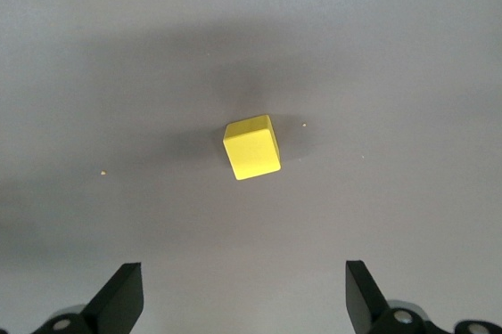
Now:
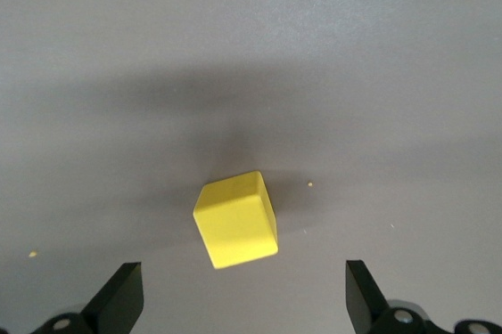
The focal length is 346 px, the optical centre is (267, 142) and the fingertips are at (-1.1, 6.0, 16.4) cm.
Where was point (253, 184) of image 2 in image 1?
[264, 123]
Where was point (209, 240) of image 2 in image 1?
[233, 160]
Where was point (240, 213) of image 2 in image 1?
[256, 141]
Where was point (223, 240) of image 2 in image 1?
[243, 161]
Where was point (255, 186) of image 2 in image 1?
[265, 125]
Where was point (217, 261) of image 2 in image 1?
[238, 175]
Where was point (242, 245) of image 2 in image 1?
[256, 164]
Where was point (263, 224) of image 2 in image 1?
[271, 149]
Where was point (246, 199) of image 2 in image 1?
[260, 132]
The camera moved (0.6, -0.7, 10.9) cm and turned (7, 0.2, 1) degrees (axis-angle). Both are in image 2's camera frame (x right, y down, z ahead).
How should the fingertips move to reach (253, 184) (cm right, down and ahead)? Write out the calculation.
In image 1: (264, 123)
Lens distortion: small
With the camera's turn undone = (264, 123) rotated by (-7, -0.2, -1) degrees = (263, 165)
Disparity in y = 165 - 184 = -19 px
Pixels from centre = 165 - 142 = 23 px
Depth = (focal length * move down - pixels from centre * move ahead) / disparity = (346 * (-0.7) - 23 * 10.9) / (-19) = (-242.2 - 250.7) / (-19) = -492.9 / (-19) = 25.9 cm
Right of the camera = (x - centre x) * depth / focal length = (253 - 267) * 25.9 / 346 = -1.0 cm
Down from the camera = (y - centre y) * depth / focal length = (184 - 142) * 25.9 / 346 = 3.1 cm
Offset = (right, down, depth) - fingertips = (-1.0, 3.1, 25.9) - (-1.1, 6.0, 16.4) = (0.1, -2.9, 9.5) cm
Between the fingers? no
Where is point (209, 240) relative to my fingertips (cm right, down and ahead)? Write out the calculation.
In image 1: (233, 160)
Lens distortion: small
With the camera's turn undone = (233, 160) rotated by (-7, -0.2, -1) degrees = (232, 203)
Disparity in y = 203 - 240 = -37 px
Pixels from centre = 203 - 142 = 61 px
Depth = (focal length * move down - pixels from centre * move ahead) / disparity = (346 * (-0.7) - 61 * 10.9) / (-37) = (-242.2 - 664.9) / (-37) = -907.1 / (-37) = 24.5 cm
Right of the camera = (x - centre x) * depth / focal length = (209 - 267) * 24.5 / 346 = -4.1 cm
Down from the camera = (y - centre y) * depth / focal length = (240 - 142) * 24.5 / 346 = 6.9 cm
Offset = (right, down, depth) - fingertips = (-4.1, 6.9, 24.5) - (-1.1, 6.0, 16.4) = (-3.0, 0.9, 8.1) cm
Between the fingers? no
